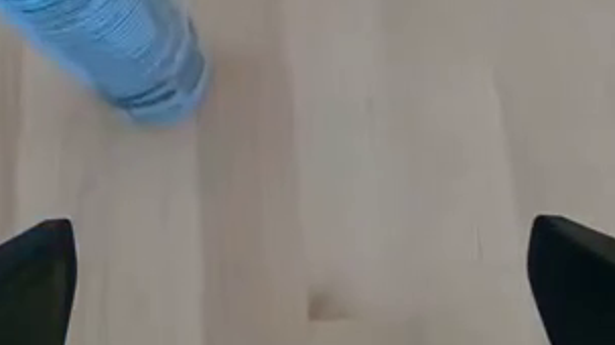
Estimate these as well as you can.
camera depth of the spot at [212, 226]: 0.306 m
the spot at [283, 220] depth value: 0.304 m
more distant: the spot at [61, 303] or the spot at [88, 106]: the spot at [88, 106]
